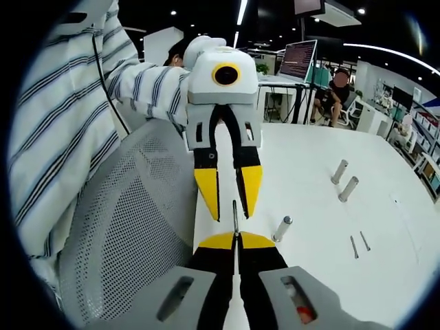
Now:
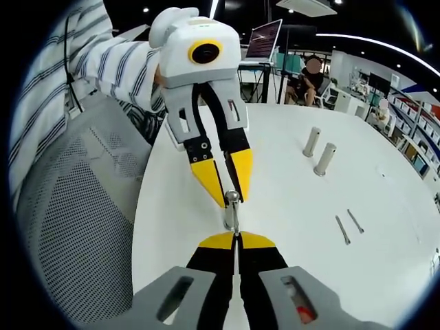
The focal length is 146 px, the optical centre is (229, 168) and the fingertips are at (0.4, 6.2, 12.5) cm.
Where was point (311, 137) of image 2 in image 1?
[340, 168]
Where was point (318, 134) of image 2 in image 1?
[346, 166]
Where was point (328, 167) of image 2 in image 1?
[350, 195]
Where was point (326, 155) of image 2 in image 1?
[350, 186]
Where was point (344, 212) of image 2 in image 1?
[357, 233]
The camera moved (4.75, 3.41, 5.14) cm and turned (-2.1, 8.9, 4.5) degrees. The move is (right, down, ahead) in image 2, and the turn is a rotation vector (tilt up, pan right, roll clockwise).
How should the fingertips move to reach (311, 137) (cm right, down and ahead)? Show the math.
Match in image 1: (340, 168)
Lens distortion: too large to triangulate
Depth by eye: about 26.3 cm
Right of the camera: about 17.0 cm
Down from the camera: about -6.4 cm
From the fingertips = (right, down, depth) - fingertips = (17.0, -6.4, 26.3) - (0.4, 6.2, 12.5) = (16.6, -12.6, 13.8) cm
If I closed now, would that point be between the fingertips? no
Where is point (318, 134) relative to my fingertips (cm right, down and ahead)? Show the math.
Match in image 1: (346, 166)
Lens distortion: too large to triangulate
Depth by eye: about 25.1 cm
Right of the camera: about 18.1 cm
Down from the camera: about -6.9 cm
From the fingertips = (right, down, depth) - fingertips = (18.1, -6.9, 25.1) - (0.4, 6.2, 12.5) = (17.7, -13.1, 12.6) cm
If I closed now, would that point be between the fingertips? no
